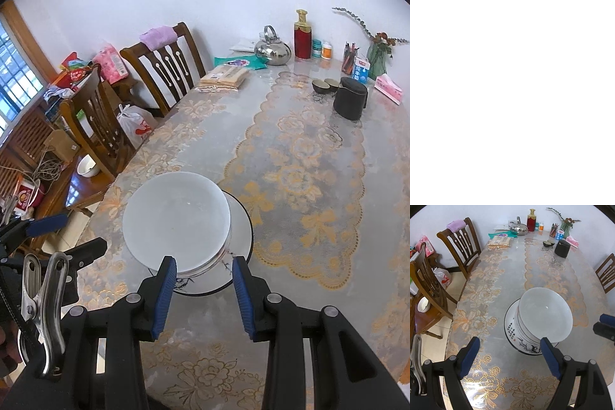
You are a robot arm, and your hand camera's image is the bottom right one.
the plate @ (512, 329) distance from viewpoint: 27.6cm
pixel (488, 322) distance from lens: 31.2cm
the bench @ (497, 271) depth: 41.9cm
pixel (541, 233) distance to camera: 70.7cm
